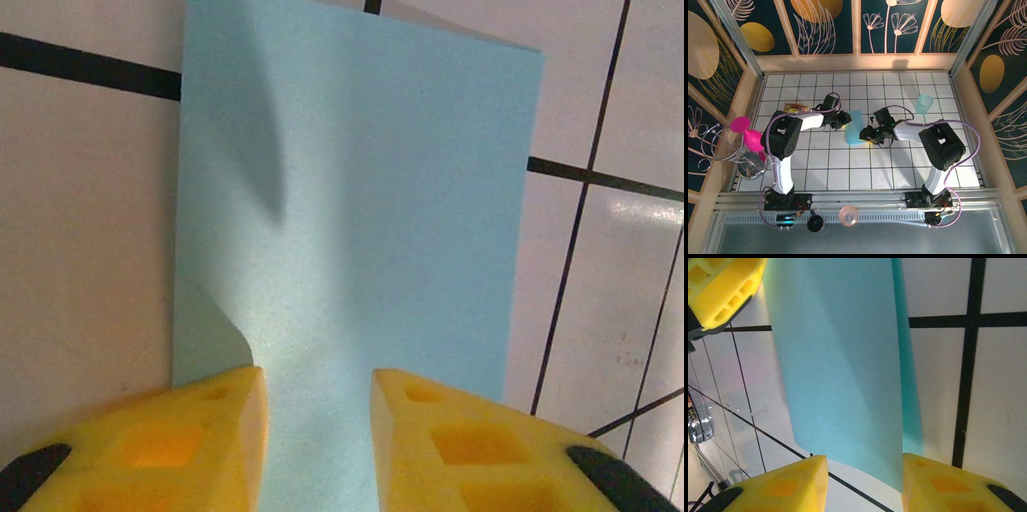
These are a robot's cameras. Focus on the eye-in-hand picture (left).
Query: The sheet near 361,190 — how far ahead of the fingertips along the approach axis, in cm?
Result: approx. 2.2 centimetres
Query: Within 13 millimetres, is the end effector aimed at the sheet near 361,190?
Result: no
